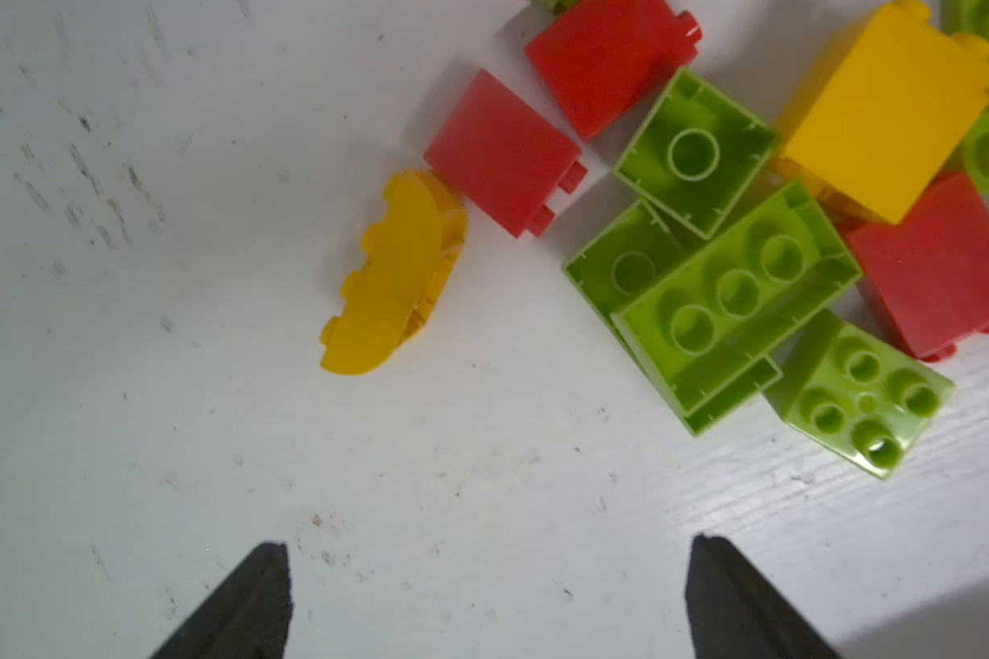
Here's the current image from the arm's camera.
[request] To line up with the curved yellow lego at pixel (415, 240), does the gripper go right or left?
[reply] left
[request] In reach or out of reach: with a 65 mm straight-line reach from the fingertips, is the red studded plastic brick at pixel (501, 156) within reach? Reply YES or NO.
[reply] NO
